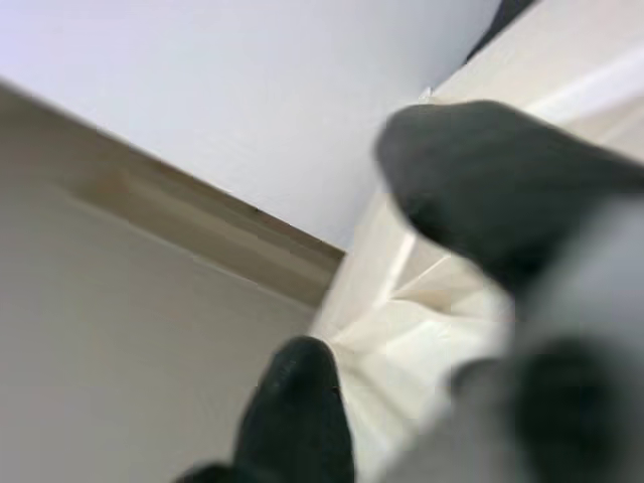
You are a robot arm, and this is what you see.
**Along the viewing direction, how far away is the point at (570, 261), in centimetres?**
5.4 centimetres.

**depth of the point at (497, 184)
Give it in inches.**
2.5 inches.

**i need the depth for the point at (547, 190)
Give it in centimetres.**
5.8 centimetres.

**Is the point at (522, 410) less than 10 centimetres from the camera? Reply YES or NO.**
YES.

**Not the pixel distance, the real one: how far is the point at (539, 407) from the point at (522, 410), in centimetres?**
0.4 centimetres.

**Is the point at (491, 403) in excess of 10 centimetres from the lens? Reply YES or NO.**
NO.

